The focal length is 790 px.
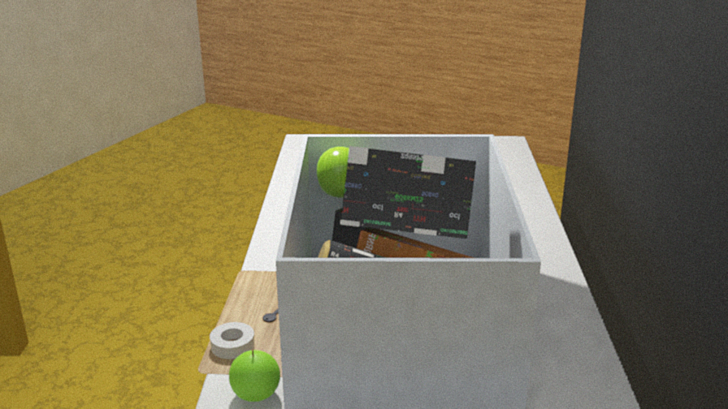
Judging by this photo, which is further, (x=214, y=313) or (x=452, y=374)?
(x=214, y=313)

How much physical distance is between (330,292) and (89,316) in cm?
192.8

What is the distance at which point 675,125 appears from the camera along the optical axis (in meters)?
1.18

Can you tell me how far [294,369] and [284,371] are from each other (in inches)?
0.48

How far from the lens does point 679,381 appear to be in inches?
45.52

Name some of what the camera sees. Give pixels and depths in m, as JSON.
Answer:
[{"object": "box", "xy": [408, 192], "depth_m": 1.020}]

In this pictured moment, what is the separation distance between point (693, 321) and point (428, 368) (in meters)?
0.41

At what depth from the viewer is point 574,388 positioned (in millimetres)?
1034

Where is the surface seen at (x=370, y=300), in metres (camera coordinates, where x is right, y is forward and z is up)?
(0.007, 0.918, -0.111)

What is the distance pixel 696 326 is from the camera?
3.592 ft

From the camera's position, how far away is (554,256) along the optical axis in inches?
53.07

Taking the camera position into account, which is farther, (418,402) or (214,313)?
(214,313)

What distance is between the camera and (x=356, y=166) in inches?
40.08

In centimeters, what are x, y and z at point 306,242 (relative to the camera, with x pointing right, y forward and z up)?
(-9.0, 123.9, -5.9)

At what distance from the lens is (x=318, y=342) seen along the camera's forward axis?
3.099 feet

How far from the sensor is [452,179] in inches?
40.21

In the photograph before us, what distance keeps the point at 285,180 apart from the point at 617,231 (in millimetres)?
661

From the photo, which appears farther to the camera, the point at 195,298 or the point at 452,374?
the point at 195,298
